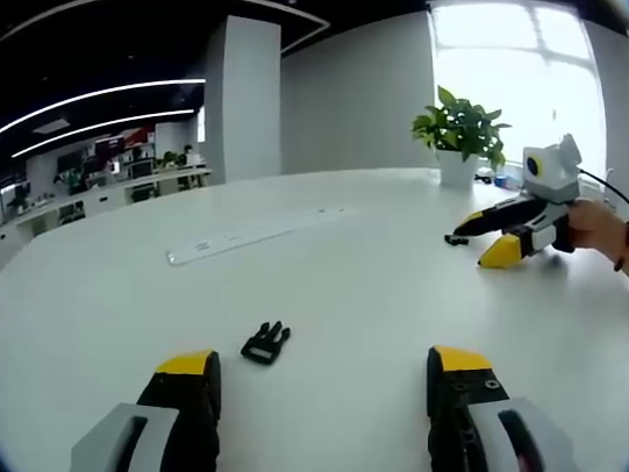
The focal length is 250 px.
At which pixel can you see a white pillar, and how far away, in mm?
(243,98), 2025 mm

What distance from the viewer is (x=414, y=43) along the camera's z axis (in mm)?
1690

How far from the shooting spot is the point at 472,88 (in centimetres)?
153.1

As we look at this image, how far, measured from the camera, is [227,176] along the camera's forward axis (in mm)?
2095

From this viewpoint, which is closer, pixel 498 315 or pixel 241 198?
pixel 498 315

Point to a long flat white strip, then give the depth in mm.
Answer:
(254, 235), 283 mm

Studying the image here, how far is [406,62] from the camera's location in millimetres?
1823

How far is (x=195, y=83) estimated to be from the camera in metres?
3.57

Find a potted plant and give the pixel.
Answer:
(463, 133)

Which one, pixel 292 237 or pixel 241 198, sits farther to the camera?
pixel 241 198

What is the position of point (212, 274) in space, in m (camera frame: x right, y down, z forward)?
(-0.088, 0.033, 0.197)

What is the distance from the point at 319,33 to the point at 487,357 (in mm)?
3467

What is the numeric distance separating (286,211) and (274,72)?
8.096ft

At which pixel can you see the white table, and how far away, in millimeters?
(341, 284), 183 millimeters

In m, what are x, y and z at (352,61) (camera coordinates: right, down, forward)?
(0.426, -1.971, 2.236)

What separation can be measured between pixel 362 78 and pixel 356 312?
9.053ft

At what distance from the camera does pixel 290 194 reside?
0.50 meters

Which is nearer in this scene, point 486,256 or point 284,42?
point 486,256

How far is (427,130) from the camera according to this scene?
734 mm

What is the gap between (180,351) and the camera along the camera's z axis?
11.2 cm

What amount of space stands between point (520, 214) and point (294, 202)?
358mm
